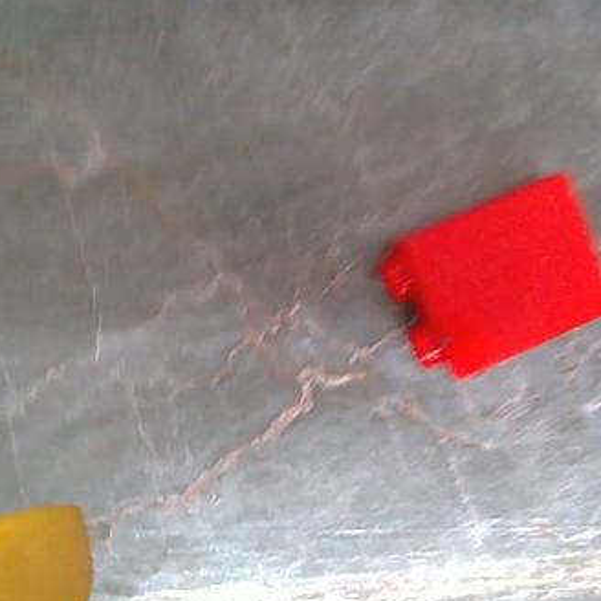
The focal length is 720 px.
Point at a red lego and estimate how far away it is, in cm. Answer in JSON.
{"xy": [499, 275], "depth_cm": 14.7}
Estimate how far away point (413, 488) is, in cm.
16.5
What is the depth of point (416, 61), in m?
0.158
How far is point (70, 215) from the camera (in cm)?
15.3
